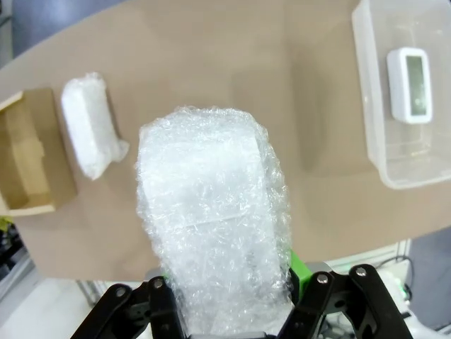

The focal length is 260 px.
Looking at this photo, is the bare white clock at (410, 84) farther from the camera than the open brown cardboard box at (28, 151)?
No
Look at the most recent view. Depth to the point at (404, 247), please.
Looks like 63.6 cm.
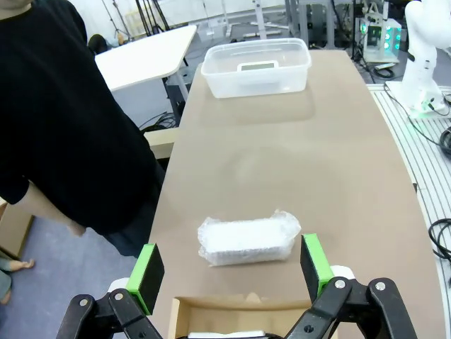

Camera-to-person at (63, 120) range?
Approximately 44.0 cm.
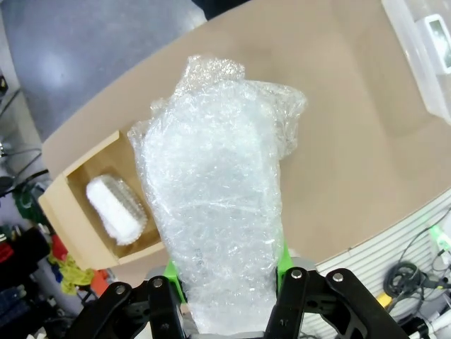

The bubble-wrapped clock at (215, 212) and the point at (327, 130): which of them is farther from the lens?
the point at (327, 130)
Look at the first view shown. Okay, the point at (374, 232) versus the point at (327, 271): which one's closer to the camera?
The closer one is the point at (327, 271).
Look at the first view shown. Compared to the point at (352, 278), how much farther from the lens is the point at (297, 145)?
About 35.1 cm.
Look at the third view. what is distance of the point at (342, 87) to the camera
46.9 cm.
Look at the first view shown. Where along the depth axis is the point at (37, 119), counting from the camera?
It's roughly 39.2 cm from the lens.
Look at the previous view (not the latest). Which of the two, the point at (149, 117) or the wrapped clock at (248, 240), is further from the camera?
The point at (149, 117) lies farther out.
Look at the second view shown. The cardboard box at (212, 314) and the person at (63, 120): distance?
Roughly 46.7 cm.
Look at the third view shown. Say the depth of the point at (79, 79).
That's 144.1 cm.
